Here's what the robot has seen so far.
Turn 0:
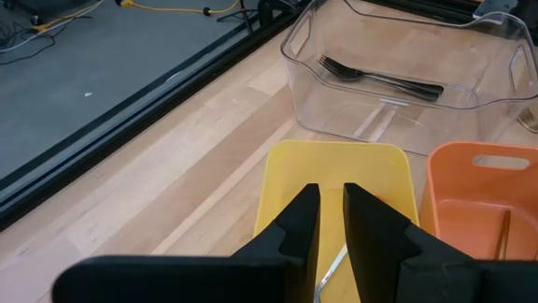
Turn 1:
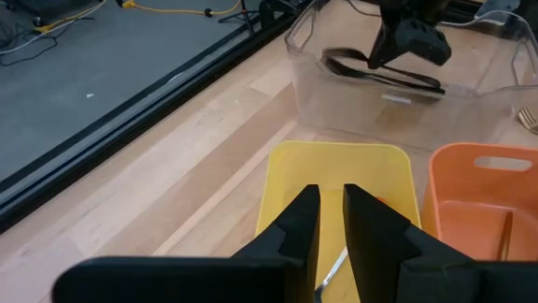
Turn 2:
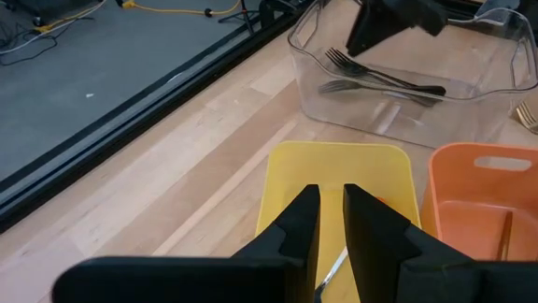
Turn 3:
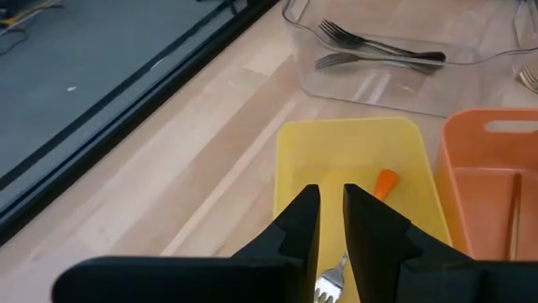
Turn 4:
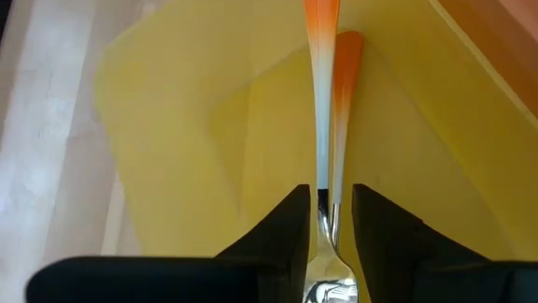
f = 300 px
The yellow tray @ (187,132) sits 18.7 centimeters from the camera.
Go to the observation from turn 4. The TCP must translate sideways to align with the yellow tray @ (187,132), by 8.1 centimeters to the left.
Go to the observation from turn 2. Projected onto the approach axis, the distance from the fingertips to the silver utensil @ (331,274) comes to 11.5 centimeters.
